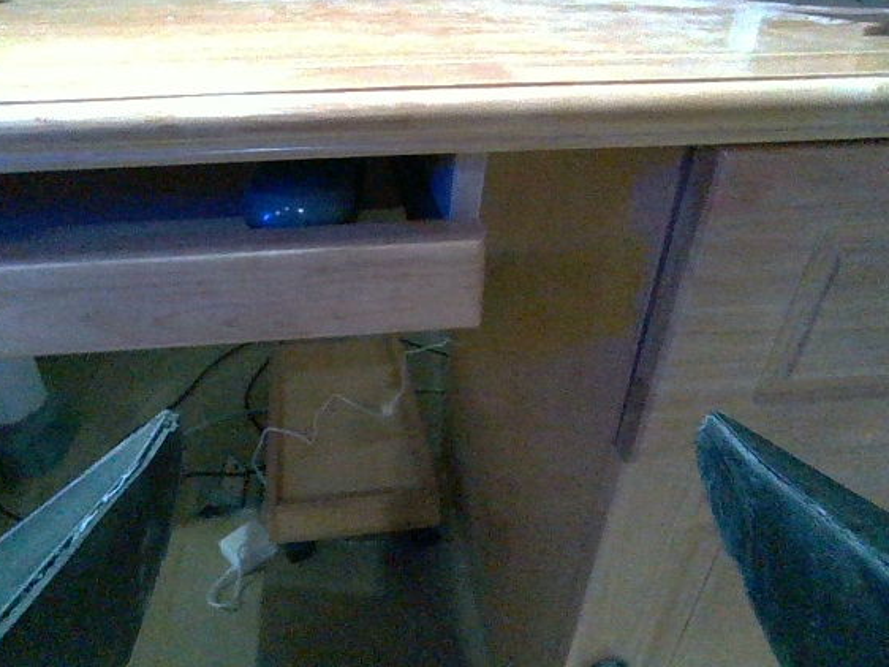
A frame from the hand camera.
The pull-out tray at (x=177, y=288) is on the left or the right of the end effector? Left
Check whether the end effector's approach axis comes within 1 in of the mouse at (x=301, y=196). No
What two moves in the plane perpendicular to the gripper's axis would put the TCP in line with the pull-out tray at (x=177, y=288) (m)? Left: 0.098 m / down: 0.065 m
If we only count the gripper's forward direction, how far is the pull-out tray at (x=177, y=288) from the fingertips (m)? 0.163 m
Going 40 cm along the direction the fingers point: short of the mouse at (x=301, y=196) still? No
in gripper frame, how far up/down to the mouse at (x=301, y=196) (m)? Down: 0.033 m
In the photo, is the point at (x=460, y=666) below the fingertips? Yes
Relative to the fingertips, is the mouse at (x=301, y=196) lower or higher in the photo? Higher
